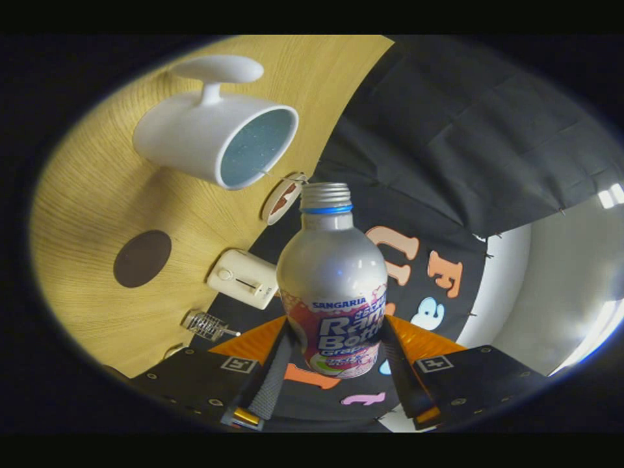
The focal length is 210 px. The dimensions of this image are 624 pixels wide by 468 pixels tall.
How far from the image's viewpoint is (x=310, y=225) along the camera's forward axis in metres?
0.107

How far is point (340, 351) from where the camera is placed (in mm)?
109

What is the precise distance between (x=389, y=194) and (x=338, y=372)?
0.873 metres

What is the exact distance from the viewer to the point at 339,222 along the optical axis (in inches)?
4.10

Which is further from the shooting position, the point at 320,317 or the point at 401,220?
the point at 401,220

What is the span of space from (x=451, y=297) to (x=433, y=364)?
40.41 inches

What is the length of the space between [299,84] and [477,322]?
1907 millimetres

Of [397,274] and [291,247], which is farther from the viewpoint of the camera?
[397,274]

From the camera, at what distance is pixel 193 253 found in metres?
0.296

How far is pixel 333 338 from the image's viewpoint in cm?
10.5

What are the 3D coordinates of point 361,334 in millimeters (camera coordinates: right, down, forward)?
(27, 66, 106)

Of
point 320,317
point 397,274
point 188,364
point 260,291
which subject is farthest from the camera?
point 397,274

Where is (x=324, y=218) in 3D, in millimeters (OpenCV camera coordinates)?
(6, -9, 102)

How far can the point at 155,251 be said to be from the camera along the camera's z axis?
0.184 meters

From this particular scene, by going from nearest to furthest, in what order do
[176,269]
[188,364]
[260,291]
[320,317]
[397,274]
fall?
[188,364] → [320,317] → [176,269] → [260,291] → [397,274]

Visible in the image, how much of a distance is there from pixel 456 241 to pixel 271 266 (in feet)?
3.020

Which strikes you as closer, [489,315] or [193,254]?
[193,254]

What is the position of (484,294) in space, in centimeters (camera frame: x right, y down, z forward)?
(130.5, 51.9, 116.5)

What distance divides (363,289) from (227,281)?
40.9 cm

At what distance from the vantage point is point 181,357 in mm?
68

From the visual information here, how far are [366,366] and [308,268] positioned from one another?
0.344ft

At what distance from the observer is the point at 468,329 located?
113.5cm

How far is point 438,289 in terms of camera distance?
2.703ft
